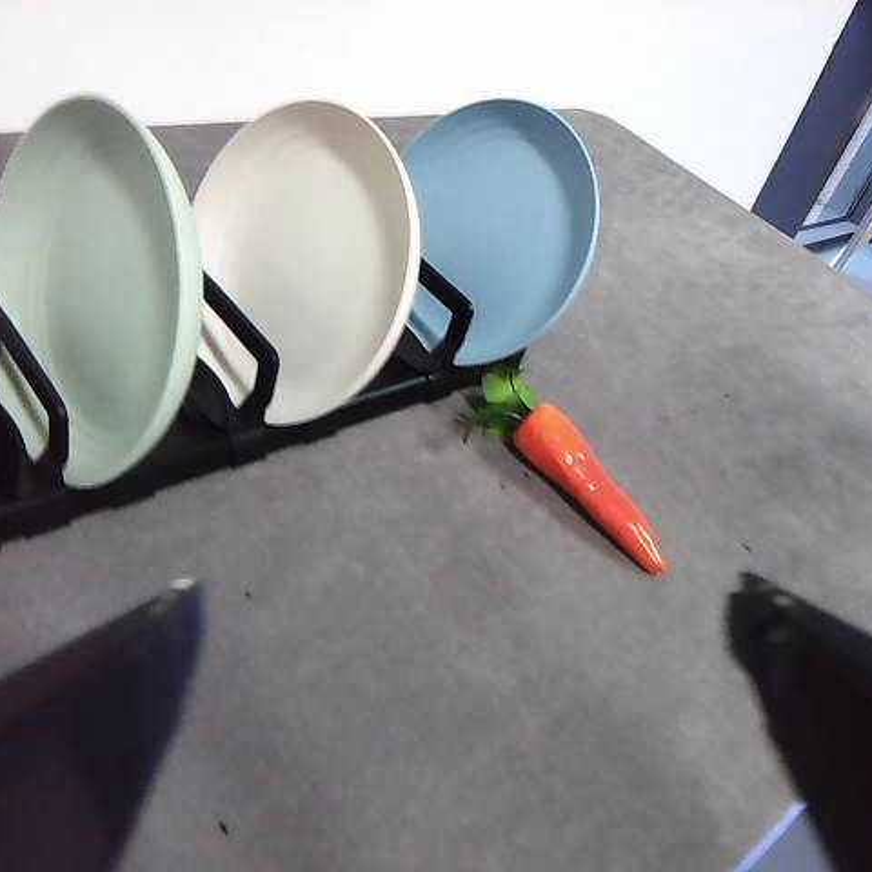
Operator: Please say distance from gripper finger tip until the rack at column 8, row 495.
A) 0.63 meters
B) 1.04 meters
C) 0.38 meters
Robot: C)
Operator: Is the glossy orange carrot at column 540, row 431 further left than the gripper is?
A) Yes
B) No
Robot: B)
Operator: What is the depth gap between the gripper fingertips and the glossy orange carrot at column 540, row 431, along the approach direction only?
A) 0.81 meters
B) 1.59 meters
C) 0.41 meters
D) 3.13 meters
Robot: C)
